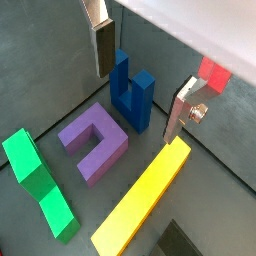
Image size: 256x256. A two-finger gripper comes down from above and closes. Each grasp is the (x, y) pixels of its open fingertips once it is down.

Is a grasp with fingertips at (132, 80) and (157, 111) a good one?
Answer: Yes

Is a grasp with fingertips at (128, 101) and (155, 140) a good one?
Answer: No

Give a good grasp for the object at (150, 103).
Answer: [[127, 107], [156, 84]]

